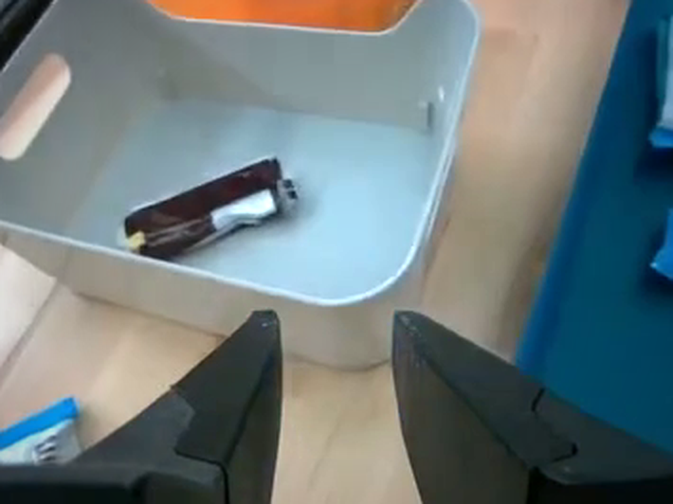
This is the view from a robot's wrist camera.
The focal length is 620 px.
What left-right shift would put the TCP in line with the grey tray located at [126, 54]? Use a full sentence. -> The left/right gap between the gripper fingers and the grey tray located at [126, 54] measures 9.1cm to the left.
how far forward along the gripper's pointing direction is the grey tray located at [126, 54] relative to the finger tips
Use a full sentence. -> The axial distance from the jaws to the grey tray located at [126, 54] is 23.1cm.
